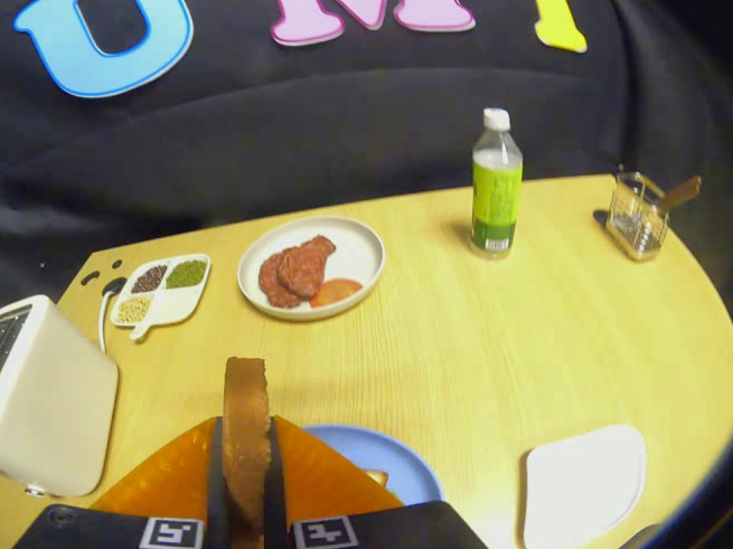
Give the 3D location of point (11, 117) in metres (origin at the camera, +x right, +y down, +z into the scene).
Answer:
(-0.661, -0.386, 0.403)

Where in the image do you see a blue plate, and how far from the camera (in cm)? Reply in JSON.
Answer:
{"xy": [392, 456], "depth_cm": 28.5}

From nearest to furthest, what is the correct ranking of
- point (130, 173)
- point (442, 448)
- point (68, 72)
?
point (442, 448)
point (68, 72)
point (130, 173)

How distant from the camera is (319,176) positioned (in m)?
0.648

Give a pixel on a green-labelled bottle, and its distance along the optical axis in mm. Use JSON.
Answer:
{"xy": [496, 186], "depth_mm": 414}

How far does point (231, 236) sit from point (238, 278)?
7.40 inches

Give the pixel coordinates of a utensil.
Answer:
(638, 216)

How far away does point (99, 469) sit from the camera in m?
0.261

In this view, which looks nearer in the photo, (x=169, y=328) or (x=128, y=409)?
(x=128, y=409)

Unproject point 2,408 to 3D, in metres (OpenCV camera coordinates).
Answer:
(-0.279, 0.131, 0.165)

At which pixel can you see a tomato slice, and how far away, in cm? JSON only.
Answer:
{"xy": [335, 293], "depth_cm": 46.5}

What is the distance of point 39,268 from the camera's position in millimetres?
677

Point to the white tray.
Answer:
(582, 484)

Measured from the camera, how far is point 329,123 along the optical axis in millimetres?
578

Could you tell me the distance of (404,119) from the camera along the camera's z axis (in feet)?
1.938

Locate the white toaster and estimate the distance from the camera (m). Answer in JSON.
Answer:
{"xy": [28, 398], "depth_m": 0.200}

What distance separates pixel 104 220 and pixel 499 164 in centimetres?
75.7

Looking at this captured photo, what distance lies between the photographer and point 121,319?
0.455 metres

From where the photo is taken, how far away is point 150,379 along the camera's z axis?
38.1 cm

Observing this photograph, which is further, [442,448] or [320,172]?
[320,172]

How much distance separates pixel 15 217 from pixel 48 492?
29.99 inches

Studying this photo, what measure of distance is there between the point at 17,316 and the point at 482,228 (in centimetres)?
57.3

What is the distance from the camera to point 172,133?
538mm
